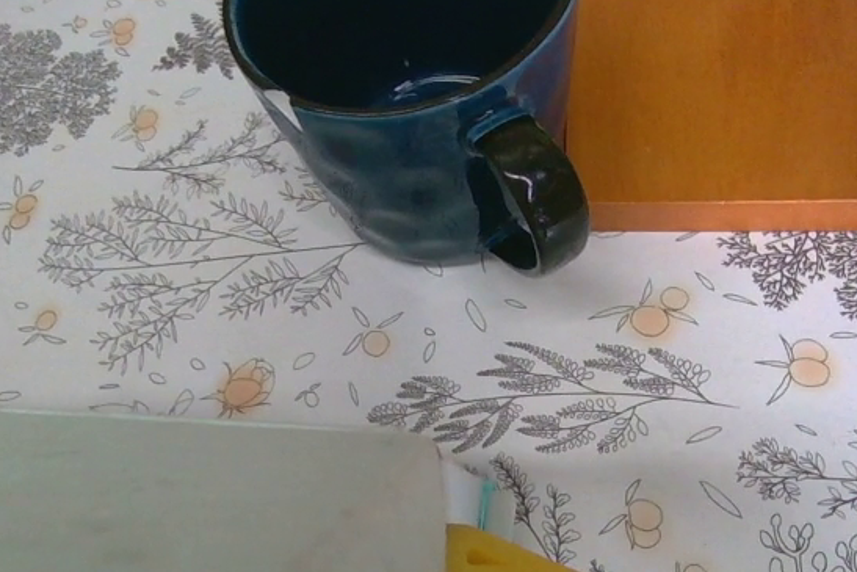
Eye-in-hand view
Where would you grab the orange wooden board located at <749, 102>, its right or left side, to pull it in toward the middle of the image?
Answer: left
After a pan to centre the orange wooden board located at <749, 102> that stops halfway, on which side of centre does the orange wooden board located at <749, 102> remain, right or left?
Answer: right
